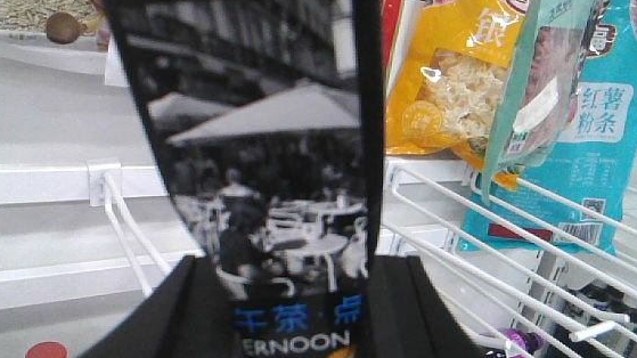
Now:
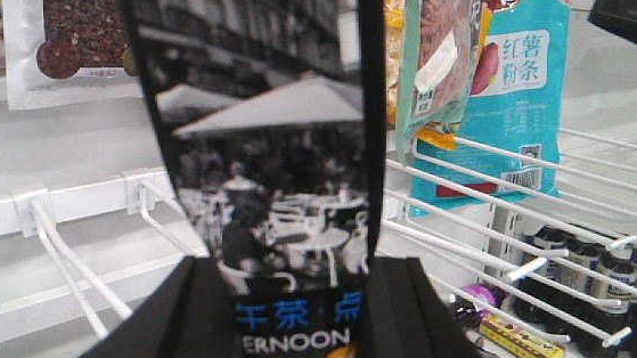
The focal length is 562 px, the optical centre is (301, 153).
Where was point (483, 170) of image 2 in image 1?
[542, 216]
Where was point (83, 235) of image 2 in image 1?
[143, 213]
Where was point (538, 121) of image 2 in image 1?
[607, 176]
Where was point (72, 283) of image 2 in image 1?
[134, 259]
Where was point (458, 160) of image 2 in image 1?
[517, 201]
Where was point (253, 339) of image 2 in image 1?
moved
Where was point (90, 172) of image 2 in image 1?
hidden
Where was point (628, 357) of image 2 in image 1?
out of view
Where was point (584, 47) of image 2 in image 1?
out of view
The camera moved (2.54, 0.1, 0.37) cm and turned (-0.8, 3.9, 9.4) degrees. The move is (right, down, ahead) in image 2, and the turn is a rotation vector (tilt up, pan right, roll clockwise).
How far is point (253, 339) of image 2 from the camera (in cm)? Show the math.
Same point in image 1: it moved, so can't triangulate
Depth ≈ 9.7 cm
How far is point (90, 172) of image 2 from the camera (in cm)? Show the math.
Same point in image 1: hidden, so can't triangulate
Depth ≈ 50.6 cm
